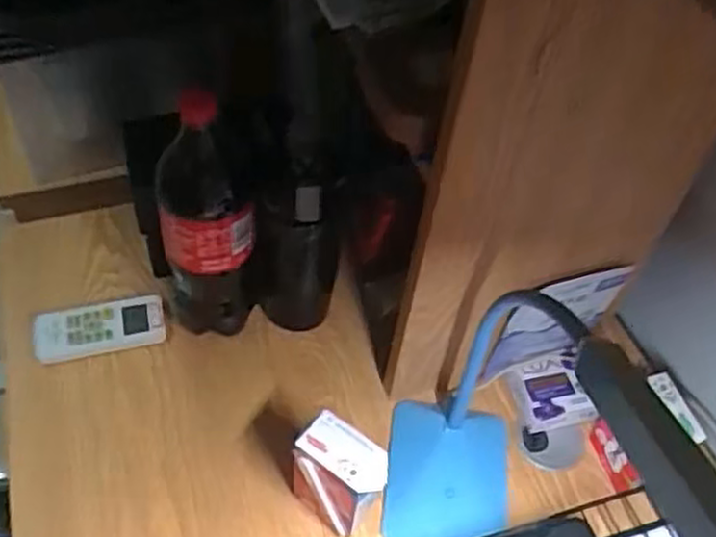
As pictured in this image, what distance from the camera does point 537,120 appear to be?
1.617 ft

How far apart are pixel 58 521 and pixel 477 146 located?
48.4 centimetres

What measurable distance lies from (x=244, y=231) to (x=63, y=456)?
0.903ft

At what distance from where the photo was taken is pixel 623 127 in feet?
1.74

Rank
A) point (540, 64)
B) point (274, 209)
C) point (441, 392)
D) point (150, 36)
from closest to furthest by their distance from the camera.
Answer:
point (540, 64), point (274, 209), point (441, 392), point (150, 36)

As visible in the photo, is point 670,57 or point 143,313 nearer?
point 670,57

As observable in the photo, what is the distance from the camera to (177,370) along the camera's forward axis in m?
0.75

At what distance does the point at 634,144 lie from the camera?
552 millimetres

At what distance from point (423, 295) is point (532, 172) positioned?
0.476 feet

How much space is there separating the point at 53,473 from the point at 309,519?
0.781 feet

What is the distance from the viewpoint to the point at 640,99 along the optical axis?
1.690 ft

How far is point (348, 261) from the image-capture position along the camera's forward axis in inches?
31.04

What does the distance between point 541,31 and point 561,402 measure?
16.09 inches

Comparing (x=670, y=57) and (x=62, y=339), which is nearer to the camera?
(x=670, y=57)

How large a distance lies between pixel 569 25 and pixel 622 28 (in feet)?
0.14

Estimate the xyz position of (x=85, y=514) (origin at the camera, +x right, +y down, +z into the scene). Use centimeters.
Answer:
(-24.1, 21.7, 66.8)

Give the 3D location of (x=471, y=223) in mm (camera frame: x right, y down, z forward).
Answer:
(84, -34, 568)

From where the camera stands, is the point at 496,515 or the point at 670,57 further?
the point at 496,515

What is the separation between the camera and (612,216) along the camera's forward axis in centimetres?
61.4

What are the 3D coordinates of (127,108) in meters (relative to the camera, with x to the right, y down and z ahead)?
(-0.247, -0.172, 0.792)

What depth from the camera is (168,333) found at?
782 mm

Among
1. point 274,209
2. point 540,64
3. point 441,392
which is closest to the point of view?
point 540,64

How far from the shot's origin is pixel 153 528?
0.67 metres
